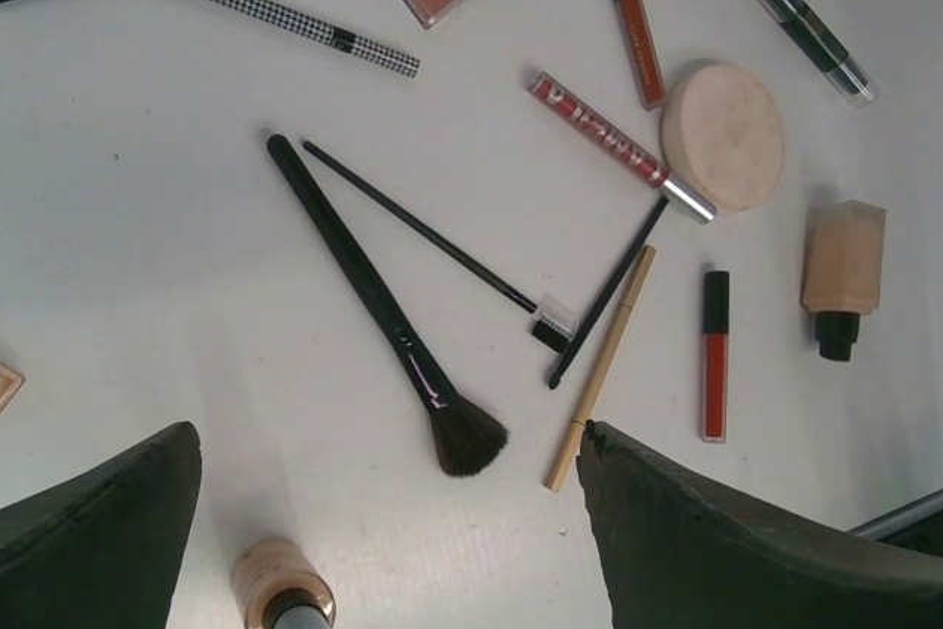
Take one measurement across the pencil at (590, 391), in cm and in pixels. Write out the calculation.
True size ≈ 15.2 cm
Edges: (551, 490), (650, 246)
Size in pixels = √((650 − 551)² + (490 − 246)²) = 263 px
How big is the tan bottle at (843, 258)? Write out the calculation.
True size ≈ 9.9 cm
Edges: (836, 360), (847, 202)
Size in pixels = √((847 − 836)² + (360 − 202)²) = 158 px
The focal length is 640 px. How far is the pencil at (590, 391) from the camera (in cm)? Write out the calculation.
Distance from the camera = focal length × true size / size in pixels = 640 × 15.2 / 263 = 37.0 cm
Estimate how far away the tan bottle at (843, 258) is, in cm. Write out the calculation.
Distance from the camera = focal length × true size / size in pixels = 640 × 9.9 / 158 = 40.1 cm
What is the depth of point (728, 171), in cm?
38.2
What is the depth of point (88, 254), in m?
0.275
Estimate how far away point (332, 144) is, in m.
0.313
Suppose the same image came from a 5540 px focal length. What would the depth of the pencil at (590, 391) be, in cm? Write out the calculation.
Distance from the camera = focal length × true size / size in pixels = 5540 × 15.2 / 263 = 320.2 cm
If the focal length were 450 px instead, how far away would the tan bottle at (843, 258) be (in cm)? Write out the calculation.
Distance from the camera = focal length × true size / size in pixels = 450 × 9.9 / 158 = 28.2 cm
